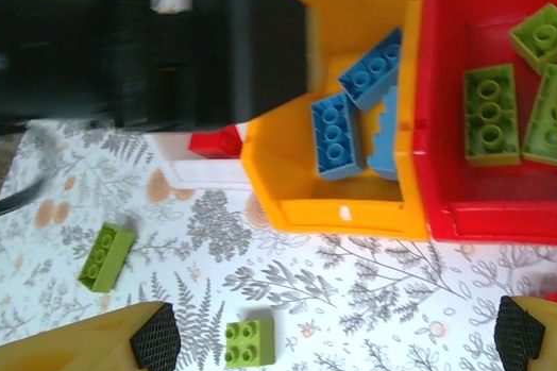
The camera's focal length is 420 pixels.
Whats the length of the light-green oblong brick at pixel <105, 257>
Answer: 6.7 centimetres.
Guess how far the small light-green square brick at pixel <249, 340> is from the lens.
Answer: 30.4 centimetres.
The small light-green square brick at pixel <249, 340> width?
Answer: 3.7 centimetres.
Of the red rectangular plastic bin at pixel <489, 1> and the light-green oblong brick at pixel <105, 257>, which lies nearer to the camera?
Answer: The red rectangular plastic bin.
Compute the norm of the vector from the red rectangular plastic bin at pixel <489, 1> to the small light-green square brick at pixel <249, 340>.
Answer: 29.7 centimetres.
